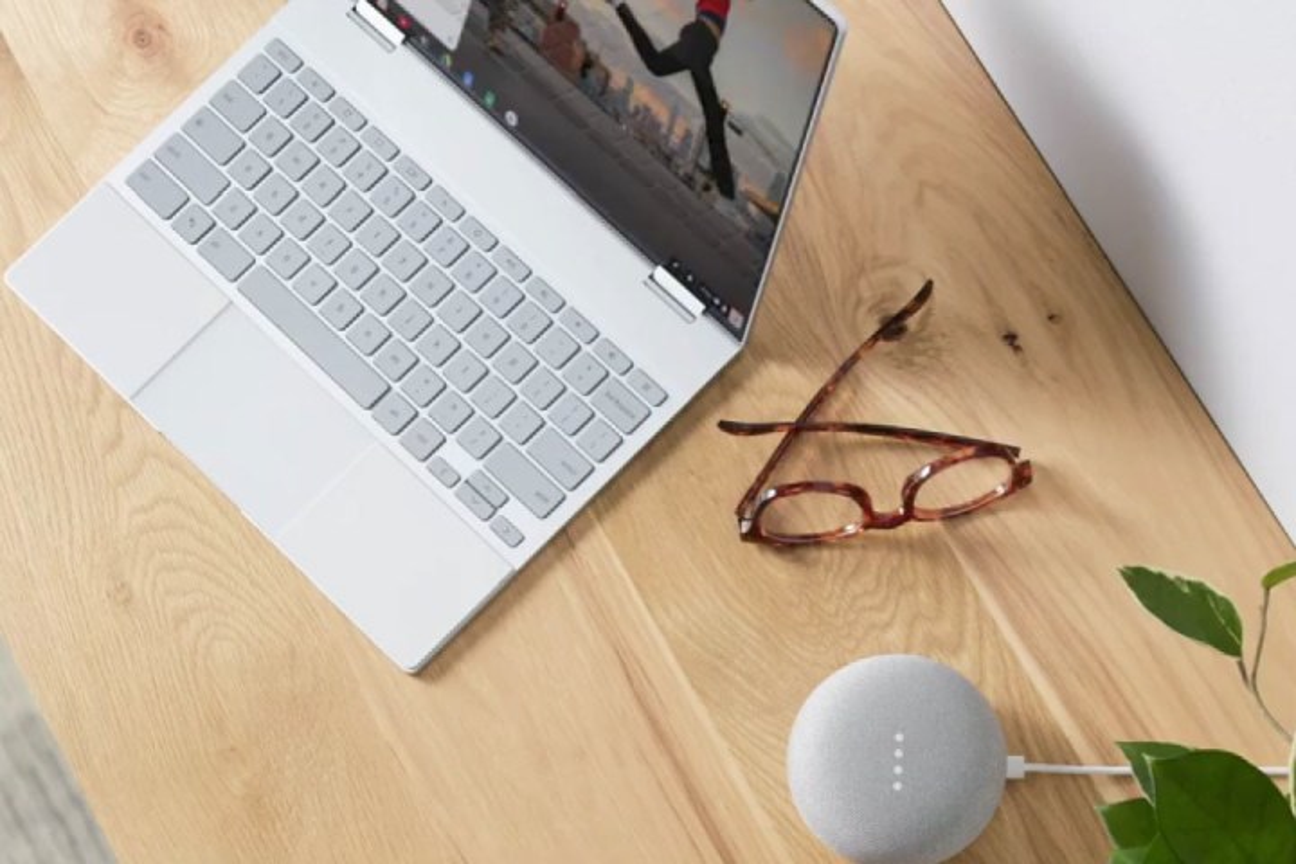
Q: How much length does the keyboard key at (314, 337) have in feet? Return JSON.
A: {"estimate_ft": 0.3}
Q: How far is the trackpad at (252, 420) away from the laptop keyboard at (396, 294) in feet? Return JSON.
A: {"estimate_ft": 0.3}
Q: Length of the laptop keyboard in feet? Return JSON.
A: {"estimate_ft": 0.8}
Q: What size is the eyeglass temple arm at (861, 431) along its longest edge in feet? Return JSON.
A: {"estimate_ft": 0.5}
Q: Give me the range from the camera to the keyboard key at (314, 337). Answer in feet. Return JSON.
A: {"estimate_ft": 4.3}
